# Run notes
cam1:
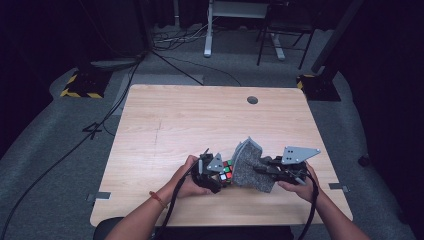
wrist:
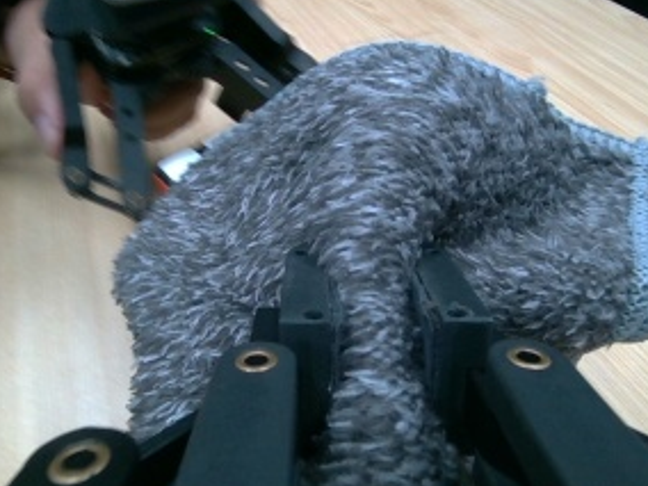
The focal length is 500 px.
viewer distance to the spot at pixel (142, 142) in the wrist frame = 186 mm.
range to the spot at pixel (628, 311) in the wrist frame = 96 mm.
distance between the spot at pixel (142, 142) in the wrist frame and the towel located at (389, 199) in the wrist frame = 127 mm.
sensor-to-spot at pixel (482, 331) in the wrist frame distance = 75 mm.
